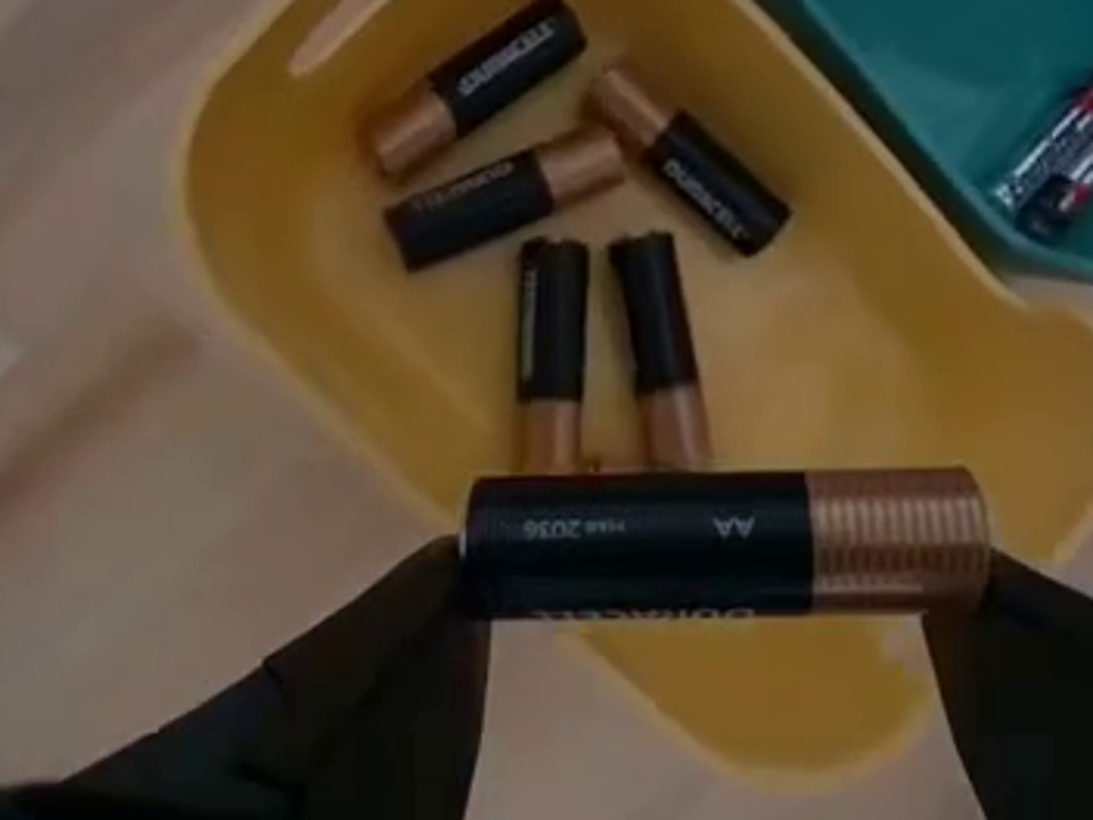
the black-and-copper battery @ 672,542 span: 5 centimetres
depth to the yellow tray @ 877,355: 23 centimetres
